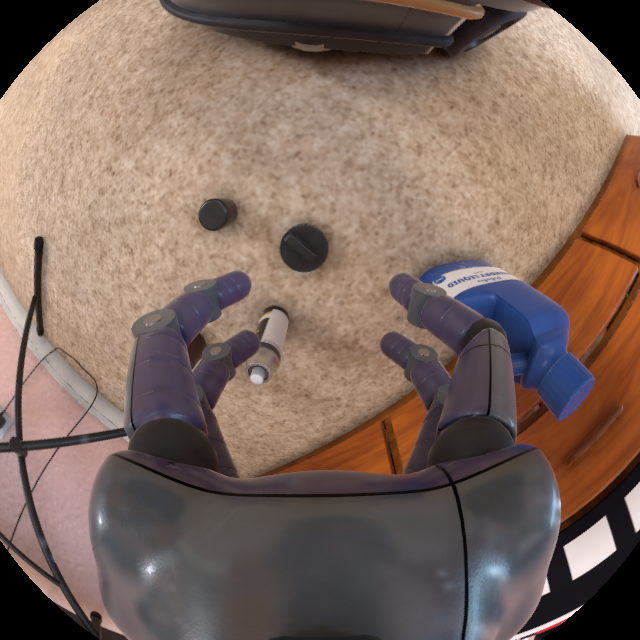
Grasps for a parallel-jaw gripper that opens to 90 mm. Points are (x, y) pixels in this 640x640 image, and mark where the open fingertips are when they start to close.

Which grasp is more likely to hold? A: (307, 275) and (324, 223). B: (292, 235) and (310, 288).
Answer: A

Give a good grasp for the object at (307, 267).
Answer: [[275, 238], [334, 255]]

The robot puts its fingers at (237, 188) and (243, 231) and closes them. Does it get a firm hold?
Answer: No

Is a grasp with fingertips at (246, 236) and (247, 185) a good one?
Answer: No

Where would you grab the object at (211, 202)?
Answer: [[218, 191], [224, 234]]

